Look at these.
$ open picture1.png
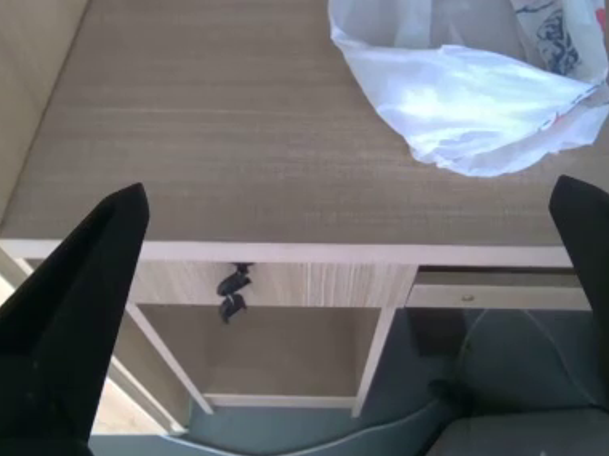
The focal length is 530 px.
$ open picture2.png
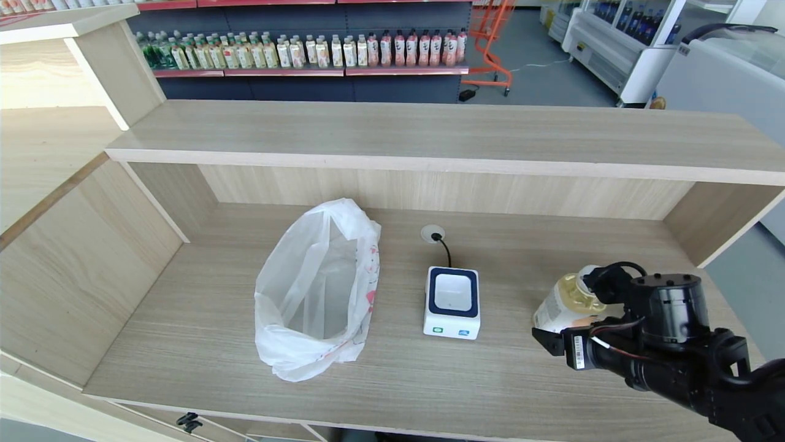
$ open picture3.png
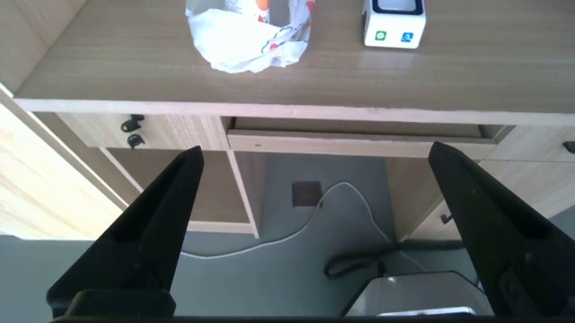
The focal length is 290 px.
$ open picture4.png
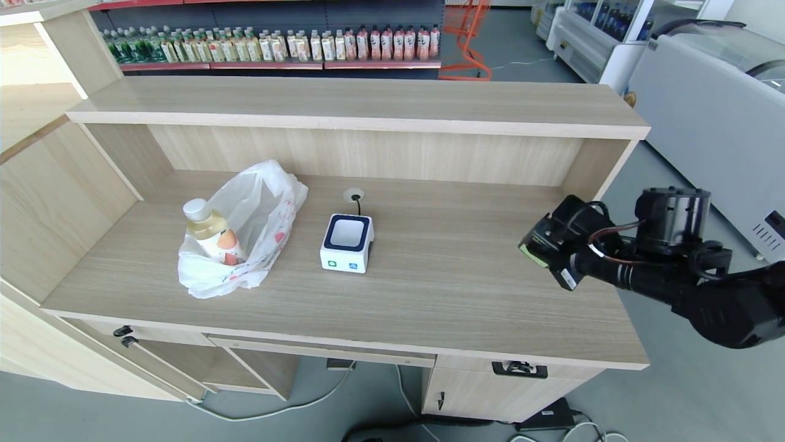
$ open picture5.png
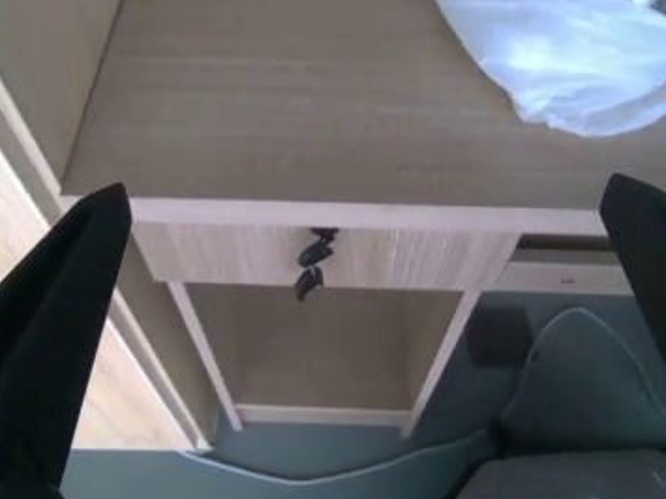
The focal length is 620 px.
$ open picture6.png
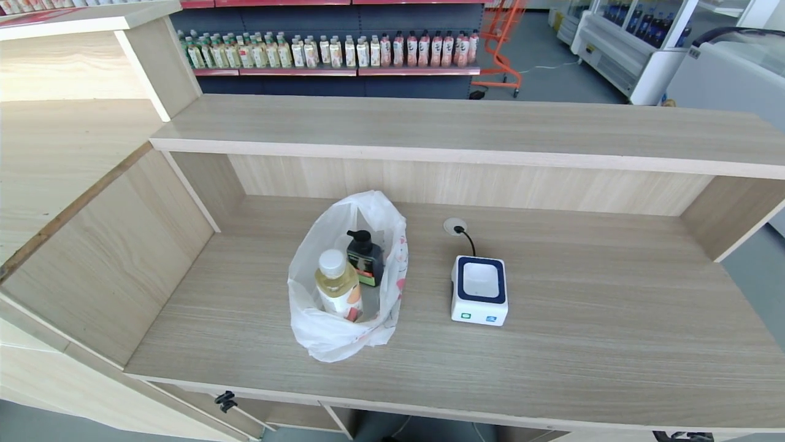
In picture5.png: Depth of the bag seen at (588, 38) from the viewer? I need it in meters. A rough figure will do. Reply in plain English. Depth: 0.40 meters.
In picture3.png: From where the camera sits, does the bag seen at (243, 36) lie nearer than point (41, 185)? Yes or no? Yes.
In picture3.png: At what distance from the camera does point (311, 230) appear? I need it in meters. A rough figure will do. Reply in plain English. Estimated at 1.12 meters.
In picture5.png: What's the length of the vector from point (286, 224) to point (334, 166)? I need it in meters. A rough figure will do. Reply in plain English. About 0.05 meters, straight-line.
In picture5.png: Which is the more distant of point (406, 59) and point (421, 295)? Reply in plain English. It's point (421, 295).
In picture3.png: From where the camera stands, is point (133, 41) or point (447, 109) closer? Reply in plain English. Point (447, 109) is in front.
